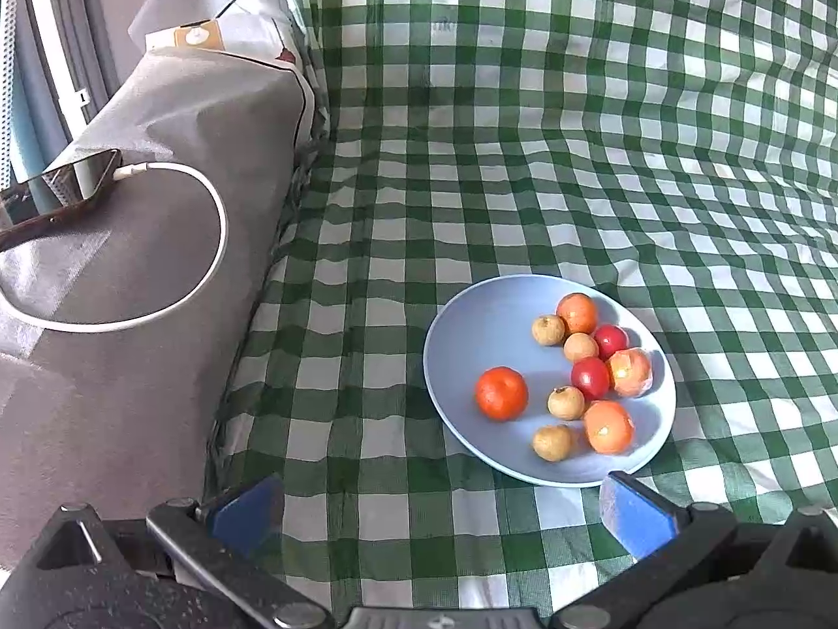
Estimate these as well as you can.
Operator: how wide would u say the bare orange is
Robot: ~3.7 cm
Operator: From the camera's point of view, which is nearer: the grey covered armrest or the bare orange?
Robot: The grey covered armrest
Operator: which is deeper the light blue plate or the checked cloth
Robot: The checked cloth
